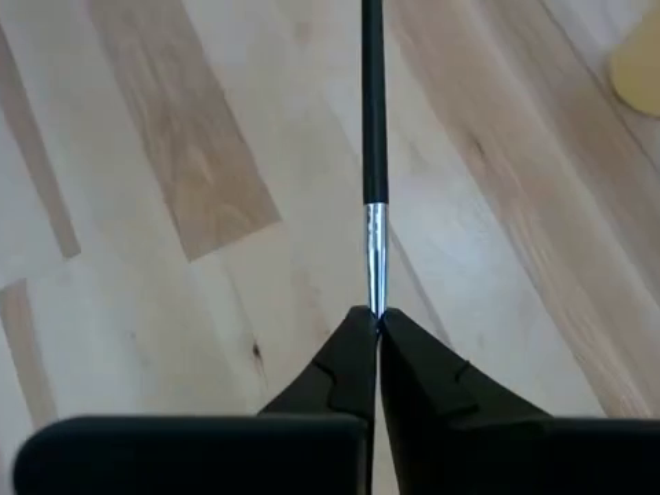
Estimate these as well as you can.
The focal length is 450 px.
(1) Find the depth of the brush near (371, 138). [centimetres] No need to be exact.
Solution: 11 centimetres from the camera.
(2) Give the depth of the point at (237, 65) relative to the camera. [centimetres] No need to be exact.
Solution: Somewhere near 22 centimetres.
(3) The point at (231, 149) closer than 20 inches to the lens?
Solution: Yes
